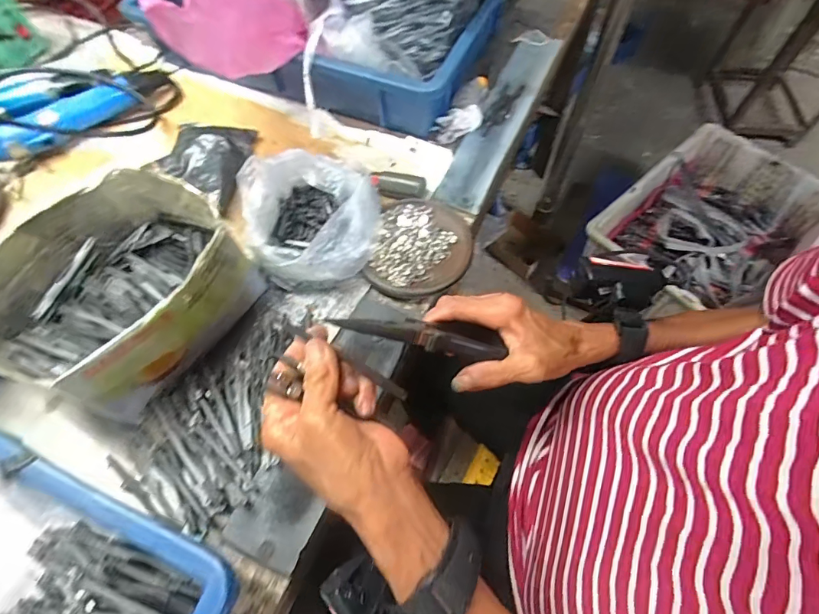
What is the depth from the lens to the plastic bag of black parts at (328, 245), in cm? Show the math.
Opposite edges: (241, 213), (381, 213)
True size across the view ≈ 13.2 cm
Size in the image = 381 - 241 = 140 px
Focal length ≈ 440 px
Depth = focal length * true size / size in the image = 440 * 13.2 / 140 = 41.5 cm
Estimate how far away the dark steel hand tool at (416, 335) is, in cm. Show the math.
Opposite edges: (332, 319), (490, 360)
True size across the view ≈ 11.3 cm
Size in the image = sqrt((490 - 332)^2 + (360 - 319)^2) = 163 px
Depth = focal length * true size / size in the image = 440 * 11.3 / 163 = 30.5 cm
